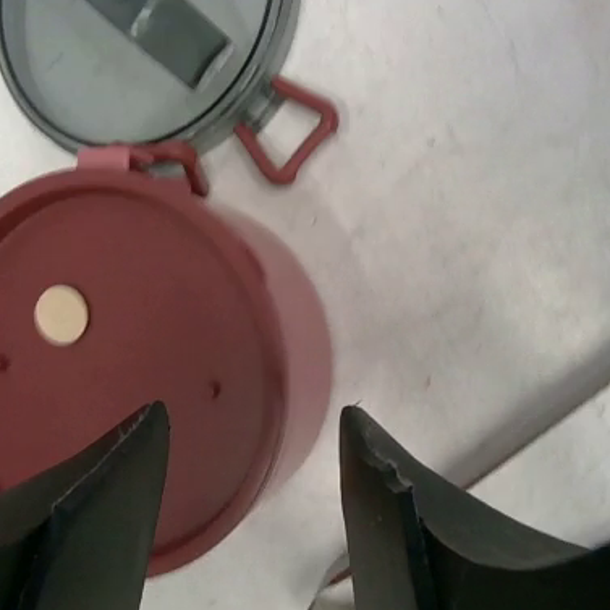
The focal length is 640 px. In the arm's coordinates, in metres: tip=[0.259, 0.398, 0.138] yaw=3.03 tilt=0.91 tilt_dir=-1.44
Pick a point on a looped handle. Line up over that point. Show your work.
Looped handle: pixel (287, 89)
Spot straight below the gripper: (347, 387)
Offset right in the image ≈ -0.023 m
Offset up in the image ≈ 0.120 m
Image right, in the arm's axes = (cos(yaw), sin(yaw)) = (cos(3.03), sin(3.03)) = (-0.994, 0.111)
Image up, in the arm's axes = (-sin(yaw), cos(yaw)) = (-0.111, -0.994)
Move = offset right × image right + offset up × image up = -0.023 × (-0.994, 0.111) + 0.120 × (-0.111, -0.994) = (0.010, -0.122) m
New position = tip + move = (0.259, 0.398) + (0.010, -0.122) = (0.269, 0.276) m
Length of the move = √(0.010² + (-0.122)²) = 0.122 m
Lined up to begin with (within 0.02 m)? 0.122 ≥ 0.02, so no
